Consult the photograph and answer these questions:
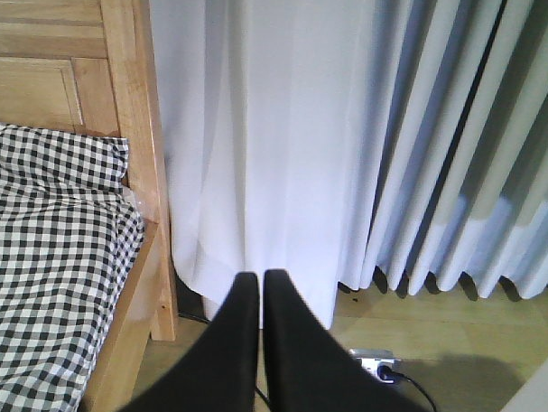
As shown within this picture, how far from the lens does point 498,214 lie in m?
1.240

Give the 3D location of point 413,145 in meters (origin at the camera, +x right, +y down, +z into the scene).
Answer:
(0.328, -0.144, 1.064)

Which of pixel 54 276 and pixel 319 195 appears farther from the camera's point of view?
pixel 319 195

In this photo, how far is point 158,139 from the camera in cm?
86.6

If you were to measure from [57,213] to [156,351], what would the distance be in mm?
589

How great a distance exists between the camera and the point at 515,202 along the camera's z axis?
1.192 meters

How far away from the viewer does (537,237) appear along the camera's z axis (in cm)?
128.7

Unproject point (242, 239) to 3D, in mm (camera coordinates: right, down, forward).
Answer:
(-71, 77, 1014)

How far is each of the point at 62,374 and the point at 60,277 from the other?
0.483 ft

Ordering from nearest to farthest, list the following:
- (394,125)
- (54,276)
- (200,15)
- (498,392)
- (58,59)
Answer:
(54,276) → (58,59) → (200,15) → (394,125) → (498,392)

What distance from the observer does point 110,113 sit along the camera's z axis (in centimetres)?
81.4

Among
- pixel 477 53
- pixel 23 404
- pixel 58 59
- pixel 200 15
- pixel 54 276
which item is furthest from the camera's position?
pixel 477 53

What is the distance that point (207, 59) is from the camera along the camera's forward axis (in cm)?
88.8

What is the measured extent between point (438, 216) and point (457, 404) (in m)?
0.455

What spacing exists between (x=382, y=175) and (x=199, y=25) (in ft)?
1.887

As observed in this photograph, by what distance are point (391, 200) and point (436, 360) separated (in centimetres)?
44.4

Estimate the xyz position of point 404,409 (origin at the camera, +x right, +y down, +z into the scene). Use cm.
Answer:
(1.7, 2.7, 6.2)

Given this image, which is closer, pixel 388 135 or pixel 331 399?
pixel 331 399

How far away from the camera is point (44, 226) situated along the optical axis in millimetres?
689

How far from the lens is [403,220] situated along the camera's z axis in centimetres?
124.2

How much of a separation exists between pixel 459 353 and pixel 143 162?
96.5cm

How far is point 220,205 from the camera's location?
0.996 m

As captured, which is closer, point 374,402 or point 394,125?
point 374,402
